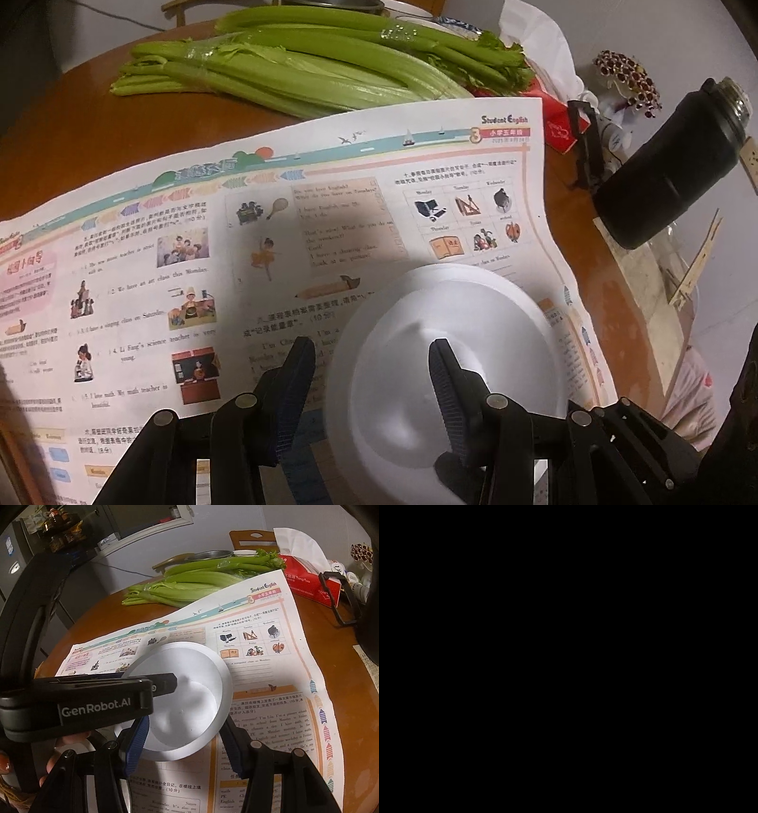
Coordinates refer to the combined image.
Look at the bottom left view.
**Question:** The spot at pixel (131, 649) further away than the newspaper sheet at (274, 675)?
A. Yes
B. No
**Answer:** A

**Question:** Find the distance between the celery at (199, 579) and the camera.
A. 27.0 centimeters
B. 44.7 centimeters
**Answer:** A

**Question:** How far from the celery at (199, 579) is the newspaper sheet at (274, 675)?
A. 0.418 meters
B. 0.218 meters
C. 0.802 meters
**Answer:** B

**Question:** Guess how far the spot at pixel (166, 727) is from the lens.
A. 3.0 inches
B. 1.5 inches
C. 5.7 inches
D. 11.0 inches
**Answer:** C

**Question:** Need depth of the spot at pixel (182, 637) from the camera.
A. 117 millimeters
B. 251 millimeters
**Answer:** B

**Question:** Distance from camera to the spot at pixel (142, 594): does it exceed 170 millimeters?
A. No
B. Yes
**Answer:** B

